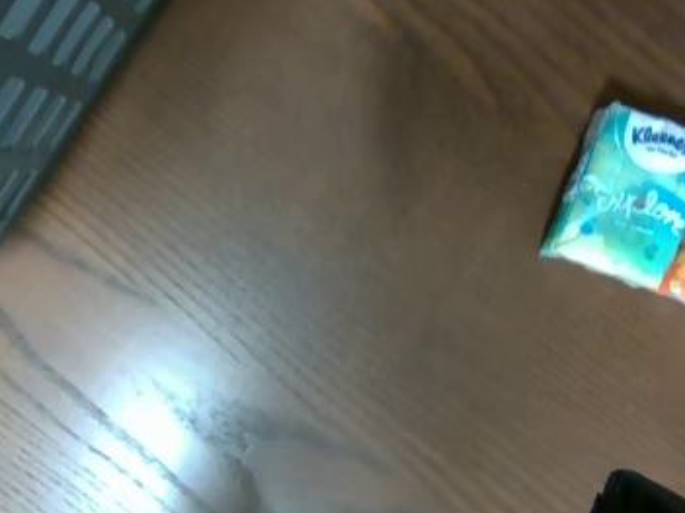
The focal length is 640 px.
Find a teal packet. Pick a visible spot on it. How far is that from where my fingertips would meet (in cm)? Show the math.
Where the fingertips would meet: at (276, 510), depth ≈ 9.5 cm
Teal packet: at (648, 158), depth ≈ 28.1 cm
Forward = object depth − fingertip depth = 28.1 − 9.5 = 18.6 cm
Right of the fingertips ≈ 16.5 cm
Down from the fingertips ≈ -9.1 cm
Total distance = √(forward² + right² + down²) = √(18.6² + 16.5² + (-9.1)²) = 26.5 cm
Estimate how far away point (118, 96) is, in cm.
32.4
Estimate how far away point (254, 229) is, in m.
0.327
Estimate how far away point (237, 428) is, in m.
0.338
